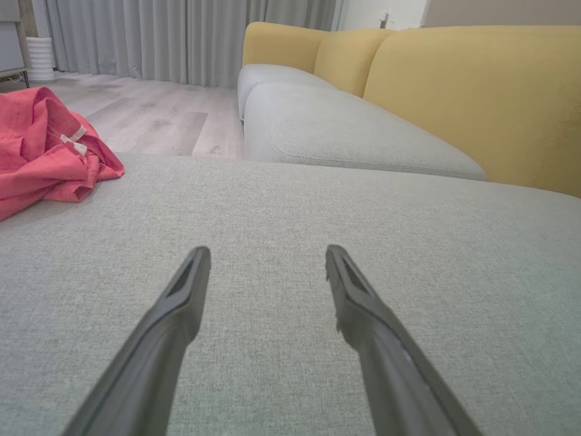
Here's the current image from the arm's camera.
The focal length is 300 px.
Okay, how far behind the spot at column 226, row 377 does the spot at column 312, row 171 sit? -> 28.5 cm
What's the depth to the spot at column 56, row 340? -> 15.4 cm
What's the range from the camera to the spot at column 123, row 392? -> 5.2 cm
how far away is the spot at column 299, row 28 from the camera in this shot -> 258.6 cm
How far does the camera sit from the spot at column 163, row 397? -> 6.2 cm
